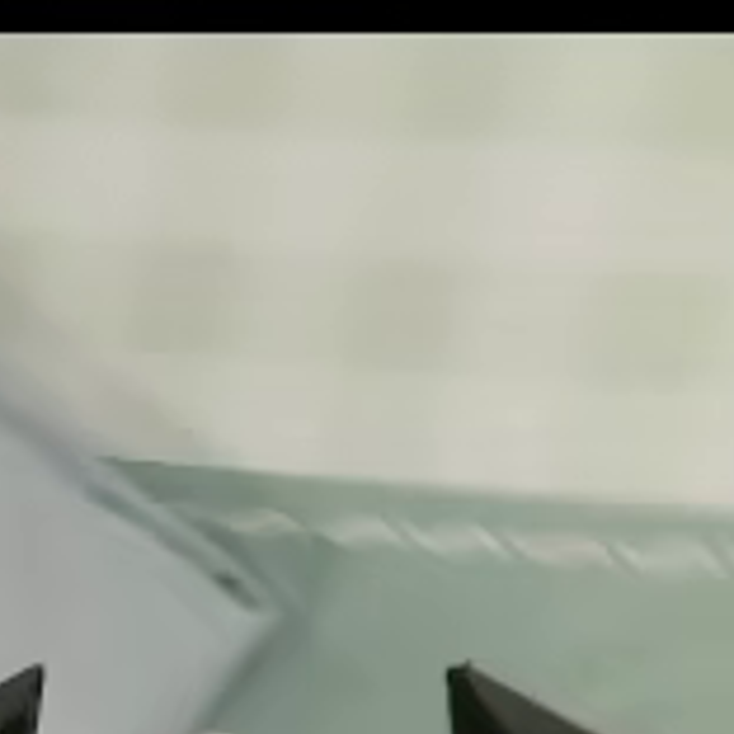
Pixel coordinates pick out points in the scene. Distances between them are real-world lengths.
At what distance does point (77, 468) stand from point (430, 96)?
7.22 inches

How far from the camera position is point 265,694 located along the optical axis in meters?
0.394

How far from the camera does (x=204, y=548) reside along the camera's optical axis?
39.6 cm

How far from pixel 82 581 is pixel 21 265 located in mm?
122

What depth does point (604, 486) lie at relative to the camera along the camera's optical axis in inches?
14.77

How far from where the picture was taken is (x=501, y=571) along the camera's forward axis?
0.381m

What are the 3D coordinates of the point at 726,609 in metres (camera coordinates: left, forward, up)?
(-0.119, 0.370, -0.081)

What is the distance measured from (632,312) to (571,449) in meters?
0.049

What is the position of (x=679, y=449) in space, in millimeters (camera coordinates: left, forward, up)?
(-103, 372, -28)

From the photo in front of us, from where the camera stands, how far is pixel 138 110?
1.274 ft

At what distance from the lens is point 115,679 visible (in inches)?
15.83

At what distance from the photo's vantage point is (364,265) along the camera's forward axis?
0.383m

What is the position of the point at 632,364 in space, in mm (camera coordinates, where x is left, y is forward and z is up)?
(-87, 372, 0)

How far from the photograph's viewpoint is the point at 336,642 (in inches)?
15.34

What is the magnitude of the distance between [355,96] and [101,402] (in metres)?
0.142

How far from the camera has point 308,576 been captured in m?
0.390

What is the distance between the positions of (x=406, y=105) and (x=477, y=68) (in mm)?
25

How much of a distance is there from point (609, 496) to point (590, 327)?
0.057 metres
